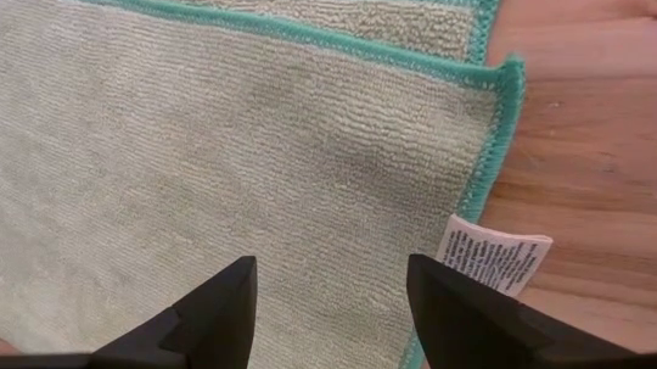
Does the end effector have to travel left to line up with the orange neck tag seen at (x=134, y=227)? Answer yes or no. I don't see any orange neck tag in this image.
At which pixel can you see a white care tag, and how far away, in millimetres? (x=497, y=258), 124 millimetres
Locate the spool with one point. There isn't a spool in this view.
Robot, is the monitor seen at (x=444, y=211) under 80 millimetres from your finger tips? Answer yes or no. I can't answer that: there isn't a monitor in the photo.
